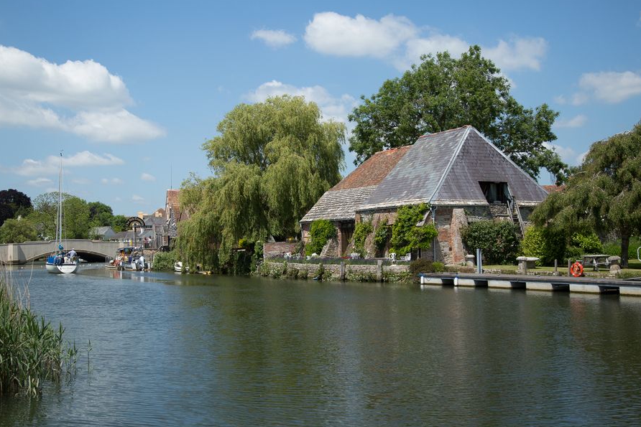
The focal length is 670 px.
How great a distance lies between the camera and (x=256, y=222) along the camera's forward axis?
4489 centimetres

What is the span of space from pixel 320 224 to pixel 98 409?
3170 cm

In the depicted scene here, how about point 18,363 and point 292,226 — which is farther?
point 292,226

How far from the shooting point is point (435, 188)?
114 ft

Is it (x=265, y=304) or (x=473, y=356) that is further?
(x=265, y=304)

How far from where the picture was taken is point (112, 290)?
115 ft

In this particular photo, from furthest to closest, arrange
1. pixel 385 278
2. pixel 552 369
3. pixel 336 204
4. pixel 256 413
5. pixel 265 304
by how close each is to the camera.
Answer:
1. pixel 336 204
2. pixel 385 278
3. pixel 265 304
4. pixel 552 369
5. pixel 256 413

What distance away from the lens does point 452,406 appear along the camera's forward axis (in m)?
10.2

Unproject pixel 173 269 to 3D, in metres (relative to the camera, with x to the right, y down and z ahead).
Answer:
(-12.84, 4.90, 58.04)

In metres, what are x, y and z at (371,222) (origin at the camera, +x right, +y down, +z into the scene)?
(2.93, 0.54, 38.48)

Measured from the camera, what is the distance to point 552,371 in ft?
40.5

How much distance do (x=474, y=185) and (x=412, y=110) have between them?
13019 mm

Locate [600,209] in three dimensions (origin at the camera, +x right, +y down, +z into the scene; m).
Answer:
(11.61, -0.18, 27.65)

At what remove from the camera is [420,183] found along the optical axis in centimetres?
3660

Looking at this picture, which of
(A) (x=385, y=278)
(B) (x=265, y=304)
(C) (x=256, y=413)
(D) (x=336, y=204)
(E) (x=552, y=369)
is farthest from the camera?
(D) (x=336, y=204)

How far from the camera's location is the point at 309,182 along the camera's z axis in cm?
4429

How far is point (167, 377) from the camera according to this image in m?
12.3

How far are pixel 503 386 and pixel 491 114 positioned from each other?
1467 inches

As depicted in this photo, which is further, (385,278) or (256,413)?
(385,278)

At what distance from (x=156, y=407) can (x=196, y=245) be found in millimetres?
37268

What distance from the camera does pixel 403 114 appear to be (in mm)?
47542

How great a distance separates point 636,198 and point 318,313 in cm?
1425

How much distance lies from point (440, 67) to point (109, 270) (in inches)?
1458
